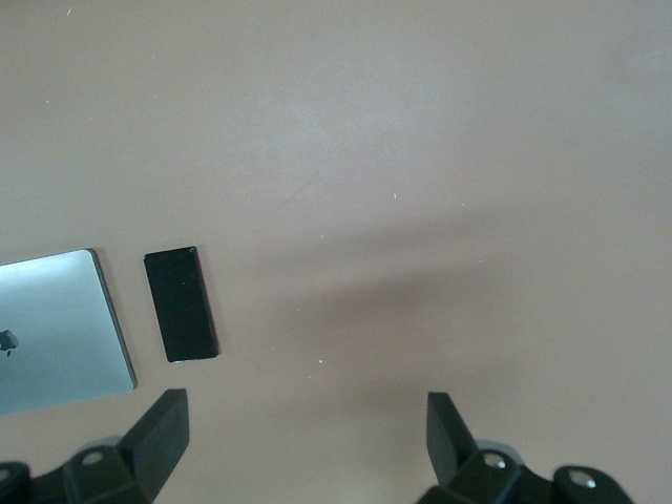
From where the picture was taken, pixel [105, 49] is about 0.51 m away.
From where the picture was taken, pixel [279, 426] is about 0.59 m away.
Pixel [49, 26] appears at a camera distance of 0.50 m.
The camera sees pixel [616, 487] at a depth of 0.09 m.
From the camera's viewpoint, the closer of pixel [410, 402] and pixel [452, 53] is pixel [452, 53].
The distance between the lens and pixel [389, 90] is 0.51 m.
